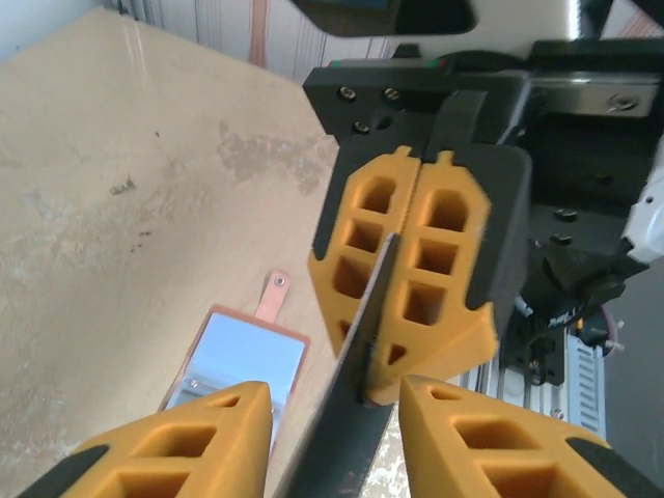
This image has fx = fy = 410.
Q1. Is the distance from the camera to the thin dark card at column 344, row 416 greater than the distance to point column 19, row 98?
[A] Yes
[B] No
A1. B

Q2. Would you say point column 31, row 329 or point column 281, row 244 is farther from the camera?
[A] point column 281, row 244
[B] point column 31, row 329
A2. A

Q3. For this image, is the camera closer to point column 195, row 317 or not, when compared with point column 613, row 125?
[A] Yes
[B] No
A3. B

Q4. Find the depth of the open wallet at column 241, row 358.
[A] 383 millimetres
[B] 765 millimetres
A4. A

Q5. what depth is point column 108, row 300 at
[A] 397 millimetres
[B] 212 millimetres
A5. A

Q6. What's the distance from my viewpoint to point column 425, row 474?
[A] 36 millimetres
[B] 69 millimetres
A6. B

